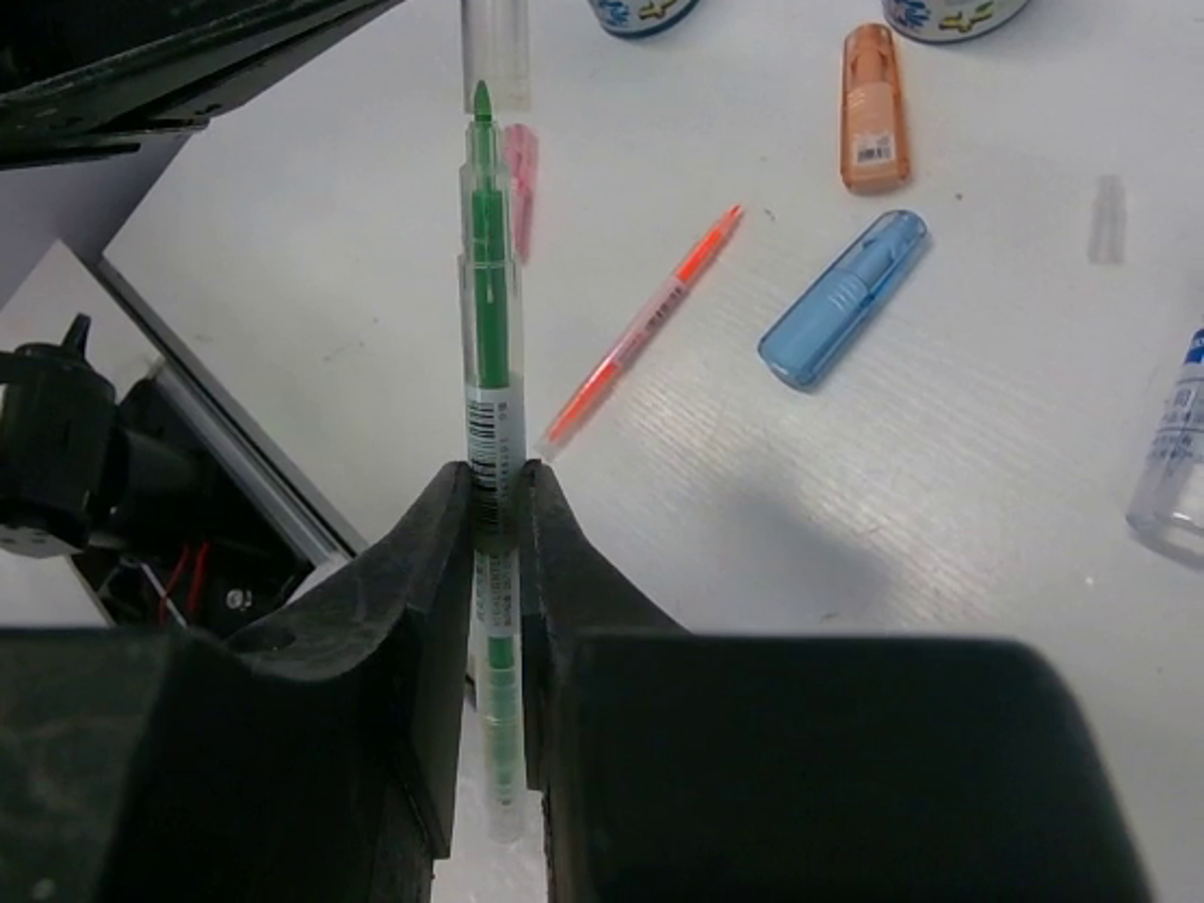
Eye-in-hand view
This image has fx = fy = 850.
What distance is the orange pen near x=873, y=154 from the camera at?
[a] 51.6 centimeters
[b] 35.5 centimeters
[b]
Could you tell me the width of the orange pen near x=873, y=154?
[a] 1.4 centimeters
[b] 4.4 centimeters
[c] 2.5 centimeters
[c]
